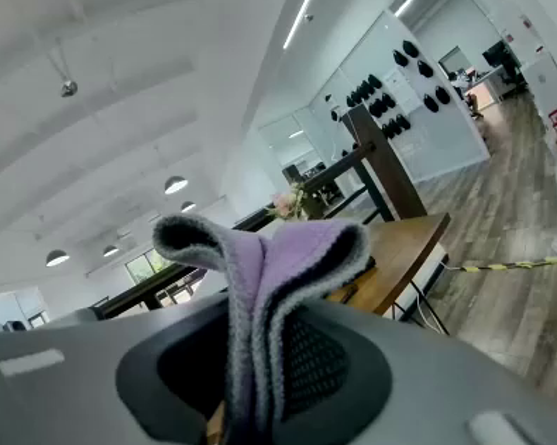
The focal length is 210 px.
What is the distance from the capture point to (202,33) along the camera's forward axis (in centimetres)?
241.9

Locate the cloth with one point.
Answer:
[264, 264]

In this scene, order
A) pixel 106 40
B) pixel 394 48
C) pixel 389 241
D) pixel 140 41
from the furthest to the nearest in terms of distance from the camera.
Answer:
pixel 394 48 → pixel 140 41 → pixel 106 40 → pixel 389 241

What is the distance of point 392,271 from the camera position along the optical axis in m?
0.679

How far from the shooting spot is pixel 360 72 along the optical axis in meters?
3.230

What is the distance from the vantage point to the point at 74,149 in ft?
10.139

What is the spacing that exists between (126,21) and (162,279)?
3.411 m

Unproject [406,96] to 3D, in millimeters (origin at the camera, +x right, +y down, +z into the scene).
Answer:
(2176, -2004, 2910)

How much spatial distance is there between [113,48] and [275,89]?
3.582 m

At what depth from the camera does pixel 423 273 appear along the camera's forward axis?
1648 millimetres

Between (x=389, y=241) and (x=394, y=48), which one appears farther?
(x=394, y=48)

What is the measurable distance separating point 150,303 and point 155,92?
4163 millimetres

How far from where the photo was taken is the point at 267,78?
2329mm

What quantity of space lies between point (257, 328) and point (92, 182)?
6049 mm

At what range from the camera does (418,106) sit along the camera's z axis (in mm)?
2886

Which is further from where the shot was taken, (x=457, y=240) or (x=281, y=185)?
(x=281, y=185)

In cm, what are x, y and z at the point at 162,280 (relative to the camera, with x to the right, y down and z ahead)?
(-57.3, 30.8, 98.7)

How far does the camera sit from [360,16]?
246.6cm
